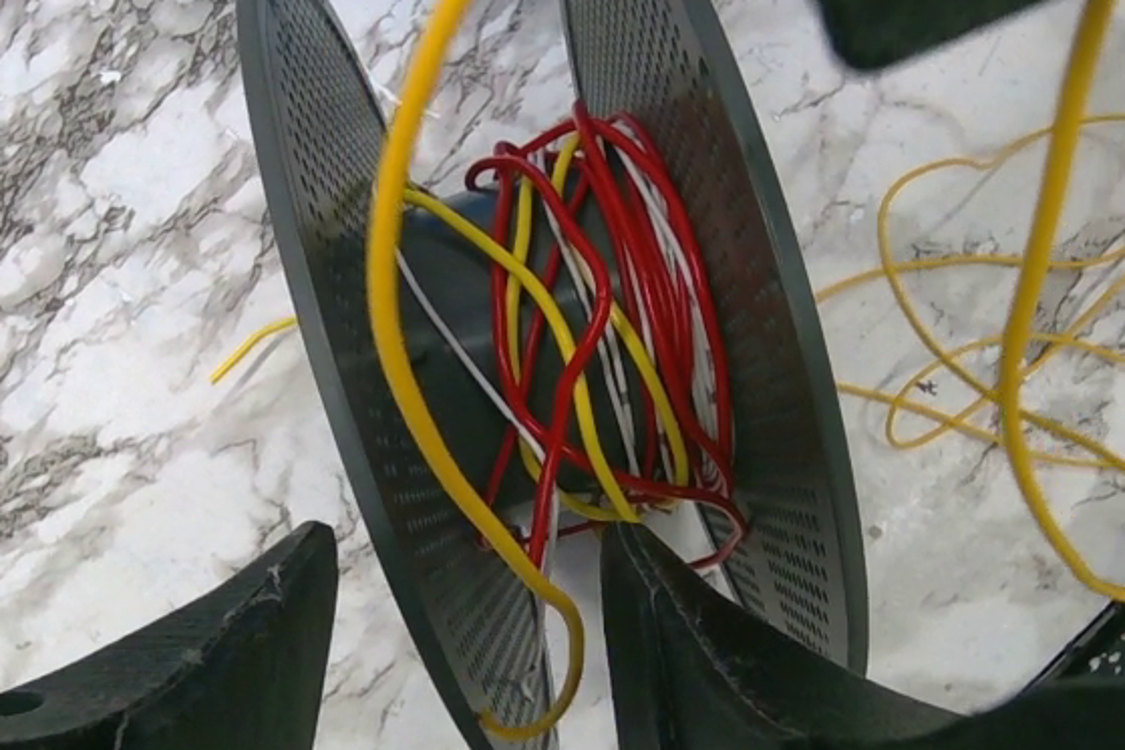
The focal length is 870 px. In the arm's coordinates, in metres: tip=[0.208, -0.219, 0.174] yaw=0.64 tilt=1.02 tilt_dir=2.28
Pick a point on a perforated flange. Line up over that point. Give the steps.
Perforated flange: pixel (320, 175)
Going straight down, the gripper lands at: (472, 542)
Error right in the picture ≈ -0.024 m
Error up in the picture ≈ 0.060 m
Picture right, in the arm's axes = (cos(yaw), sin(yaw)) = (cos(0.64), sin(0.64)) = (0.802, 0.597)
Picture up, in the arm's axes = (-sin(yaw), cos(yaw)) = (-0.597, 0.802)
Move = error right * picture right + error up * picture up = -0.024 * (0.802, 0.597) + 0.060 * (-0.597, 0.802) = (-0.055, 0.034) m
New position = tip + move = (0.208, -0.219) + (-0.055, 0.034) = (0.153, -0.185) m
Distance to move = sqrt((-0.055)^2 + 0.034^2) = 0.065 m
Already lined up (within 0.02 m)? 0.065 >= 0.02, so no
